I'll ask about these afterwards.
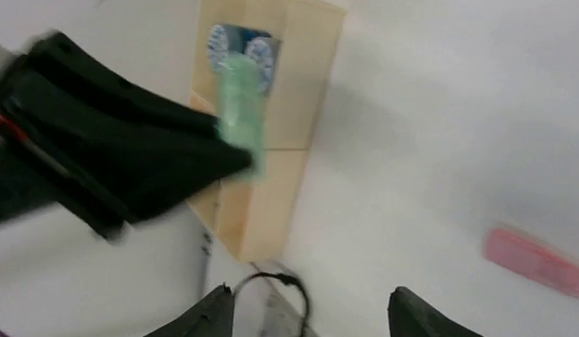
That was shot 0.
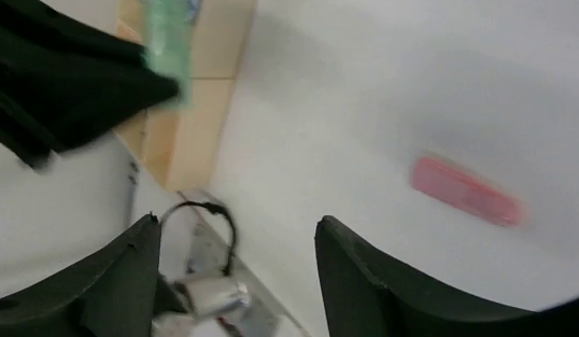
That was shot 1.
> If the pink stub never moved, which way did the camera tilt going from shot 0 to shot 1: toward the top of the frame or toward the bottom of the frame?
toward the bottom of the frame
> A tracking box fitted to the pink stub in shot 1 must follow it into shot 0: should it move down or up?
down
